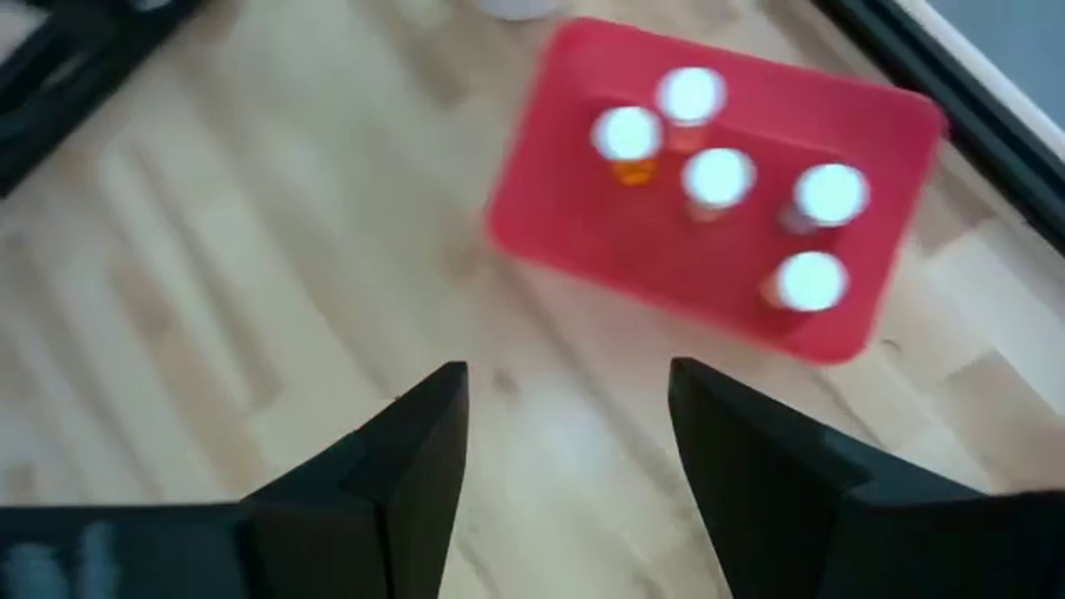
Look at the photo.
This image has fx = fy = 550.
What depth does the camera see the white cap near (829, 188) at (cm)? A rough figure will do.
24
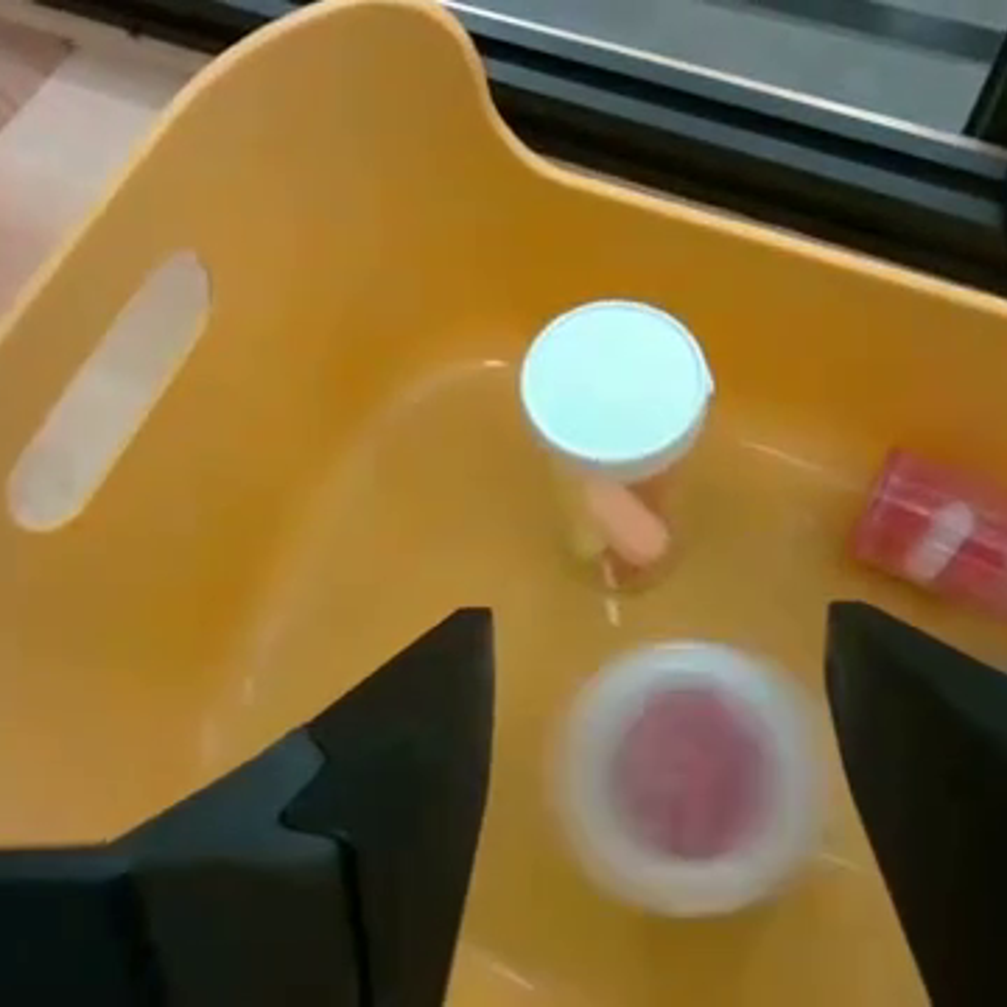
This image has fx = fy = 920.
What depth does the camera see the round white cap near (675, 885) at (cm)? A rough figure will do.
15
